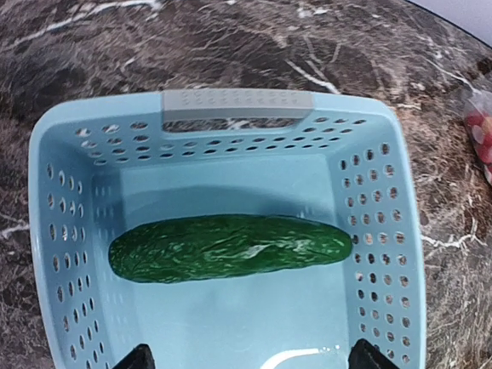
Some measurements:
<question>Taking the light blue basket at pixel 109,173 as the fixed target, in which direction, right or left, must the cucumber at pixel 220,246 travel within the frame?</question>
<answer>left</answer>
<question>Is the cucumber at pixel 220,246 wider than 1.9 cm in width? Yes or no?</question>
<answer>yes</answer>
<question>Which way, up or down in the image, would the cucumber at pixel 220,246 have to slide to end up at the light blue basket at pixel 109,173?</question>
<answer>up</answer>
